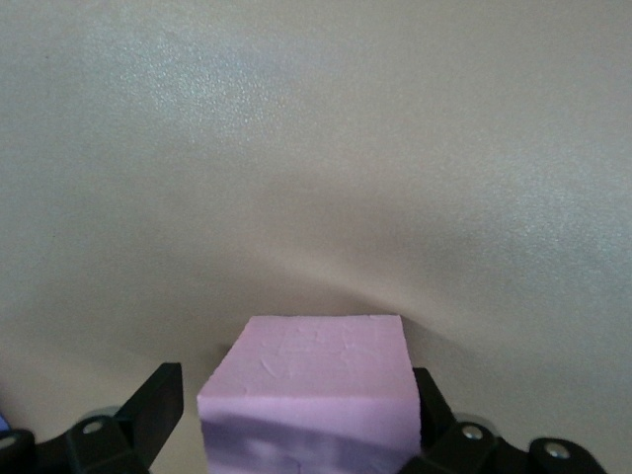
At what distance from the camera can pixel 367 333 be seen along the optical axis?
142mm

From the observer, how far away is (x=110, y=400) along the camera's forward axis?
185 mm

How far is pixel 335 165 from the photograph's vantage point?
0.15m

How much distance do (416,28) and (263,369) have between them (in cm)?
13.0

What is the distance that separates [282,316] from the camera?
165mm

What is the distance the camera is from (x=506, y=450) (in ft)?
0.34

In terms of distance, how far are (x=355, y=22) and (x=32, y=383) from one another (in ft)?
0.73

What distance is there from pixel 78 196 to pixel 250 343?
3.99 inches

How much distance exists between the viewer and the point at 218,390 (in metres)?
0.11

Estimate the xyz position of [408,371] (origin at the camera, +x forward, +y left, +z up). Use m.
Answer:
(0.115, -0.027, -0.039)

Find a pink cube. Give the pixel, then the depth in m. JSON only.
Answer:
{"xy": [311, 380], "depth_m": 0.111}

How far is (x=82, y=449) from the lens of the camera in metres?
0.10

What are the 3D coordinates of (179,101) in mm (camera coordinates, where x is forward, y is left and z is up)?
(152, 56, 56)

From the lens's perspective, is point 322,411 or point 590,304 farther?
point 590,304

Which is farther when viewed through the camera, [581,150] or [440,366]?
[440,366]

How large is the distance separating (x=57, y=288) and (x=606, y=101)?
0.782 ft

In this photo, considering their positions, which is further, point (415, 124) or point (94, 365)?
point (94, 365)

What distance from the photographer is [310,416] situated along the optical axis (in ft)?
0.34
